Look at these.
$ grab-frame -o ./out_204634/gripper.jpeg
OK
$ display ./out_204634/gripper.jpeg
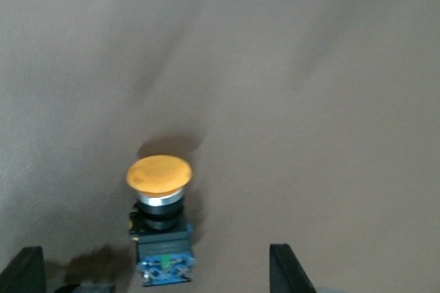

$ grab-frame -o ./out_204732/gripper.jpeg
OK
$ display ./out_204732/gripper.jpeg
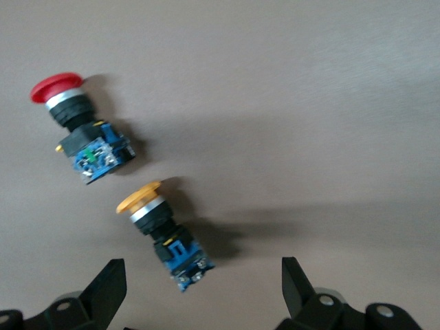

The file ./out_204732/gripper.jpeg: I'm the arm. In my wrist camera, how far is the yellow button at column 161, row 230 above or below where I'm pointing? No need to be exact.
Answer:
10 mm up
